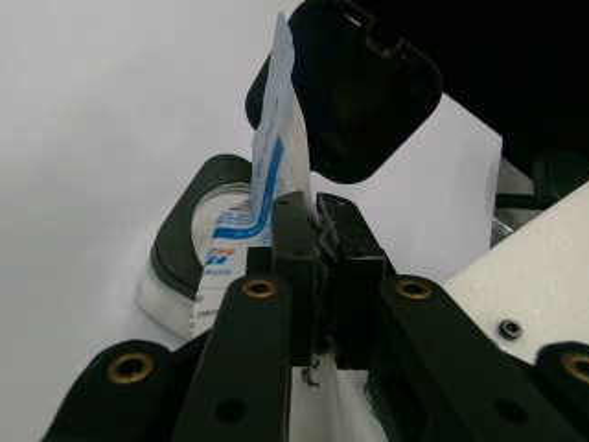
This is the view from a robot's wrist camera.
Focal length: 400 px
### distance camera the small black-rimmed container located at (186, 232)
[centimeters] Round it.
17

### I want to know how far point (148, 144) is from the camera. [centimeters] Round it.
27

### Given point (481, 162) and point (126, 179), return the one closer to the camera.
point (126, 179)

### how far away is point (359, 177) from the camera in this shot
[centimeters] Round it.
20

### Estimate depth: point (221, 135). [centimeters] Round it.
31

### is point (295, 269) closer than 14 centimeters to the camera
Yes

### Compute the depth of point (13, 67) in camera coordinates. [centimeters] Round it.
25

